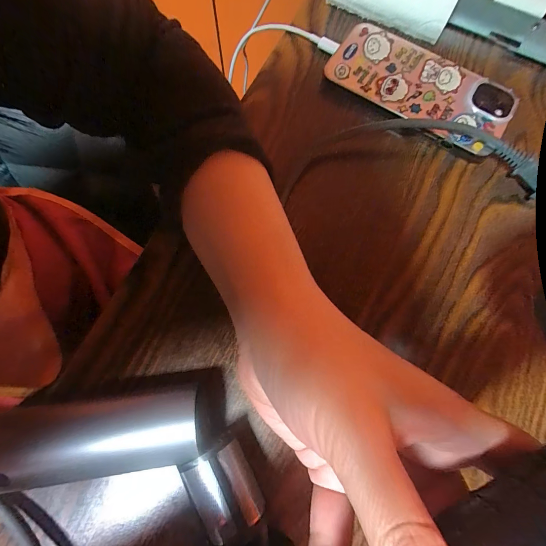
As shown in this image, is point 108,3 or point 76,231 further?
point 76,231

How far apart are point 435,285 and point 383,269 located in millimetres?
36

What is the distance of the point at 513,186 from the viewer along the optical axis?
21.8 centimetres

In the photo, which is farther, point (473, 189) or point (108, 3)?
point (473, 189)

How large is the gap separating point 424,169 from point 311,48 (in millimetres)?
131

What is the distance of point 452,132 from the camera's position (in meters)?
0.214

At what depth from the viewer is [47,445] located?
14.7cm

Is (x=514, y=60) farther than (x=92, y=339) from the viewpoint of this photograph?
Yes

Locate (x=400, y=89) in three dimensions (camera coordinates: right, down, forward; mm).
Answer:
(95, -137, 223)

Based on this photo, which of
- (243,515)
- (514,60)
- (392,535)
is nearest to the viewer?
(392,535)

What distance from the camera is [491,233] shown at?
0.212m

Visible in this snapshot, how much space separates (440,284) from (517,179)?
101 mm

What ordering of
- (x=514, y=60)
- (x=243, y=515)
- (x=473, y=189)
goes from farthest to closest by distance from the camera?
1. (x=514, y=60)
2. (x=473, y=189)
3. (x=243, y=515)

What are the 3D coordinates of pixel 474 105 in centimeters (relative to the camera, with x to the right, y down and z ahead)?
(15.1, -12.5, 22.3)

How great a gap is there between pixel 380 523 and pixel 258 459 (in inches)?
4.60

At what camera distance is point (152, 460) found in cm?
14.9

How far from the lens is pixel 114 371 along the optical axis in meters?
0.182

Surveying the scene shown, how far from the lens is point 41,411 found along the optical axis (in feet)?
0.508

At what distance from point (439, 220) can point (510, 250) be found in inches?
2.07

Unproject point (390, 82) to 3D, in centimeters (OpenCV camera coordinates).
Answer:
(8.9, -14.3, 22.5)

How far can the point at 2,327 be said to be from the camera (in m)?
0.218

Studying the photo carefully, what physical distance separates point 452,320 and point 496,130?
0.477 feet

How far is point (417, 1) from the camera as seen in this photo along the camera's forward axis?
0.724 feet
